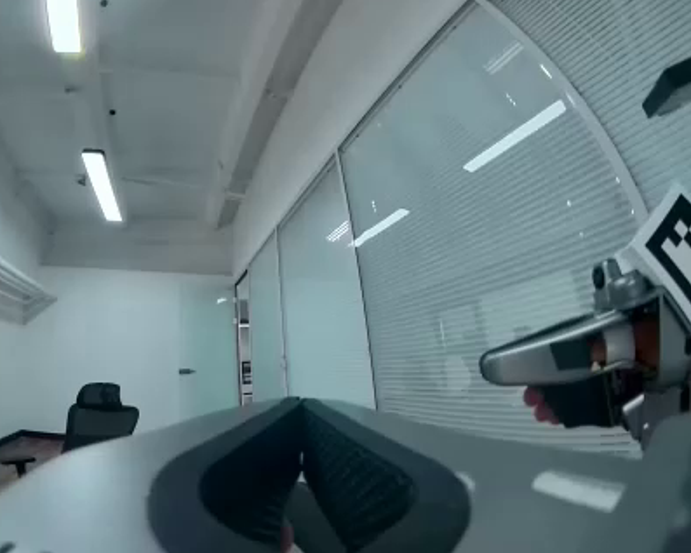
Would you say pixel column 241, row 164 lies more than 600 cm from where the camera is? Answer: No.
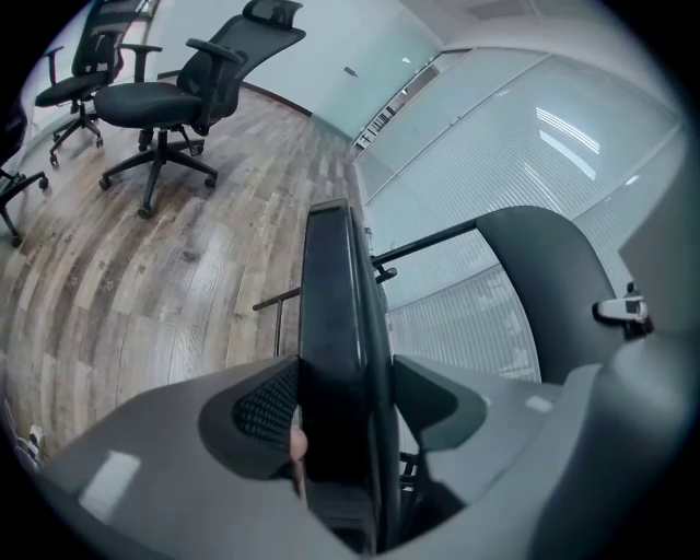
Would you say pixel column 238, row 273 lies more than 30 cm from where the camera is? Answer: Yes.
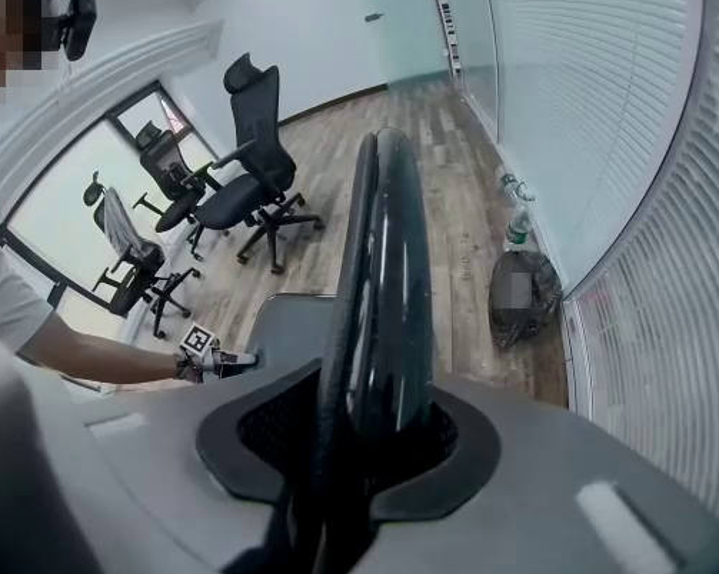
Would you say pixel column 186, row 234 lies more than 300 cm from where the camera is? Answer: No.
